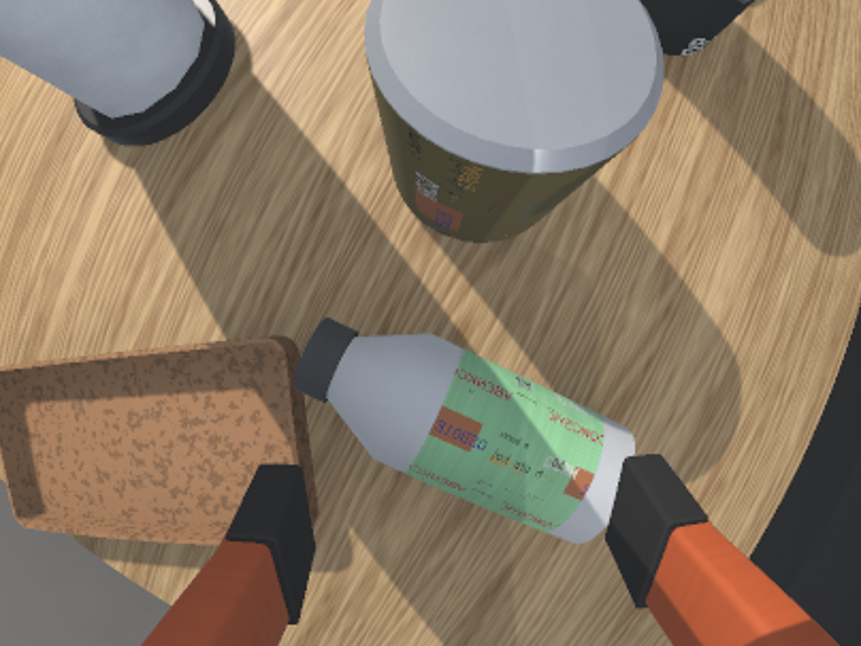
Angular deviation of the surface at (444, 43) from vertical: 90°
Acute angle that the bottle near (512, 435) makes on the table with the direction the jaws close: 26°
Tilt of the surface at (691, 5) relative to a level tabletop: 90°
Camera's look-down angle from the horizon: 89°
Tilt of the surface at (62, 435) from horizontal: 0°
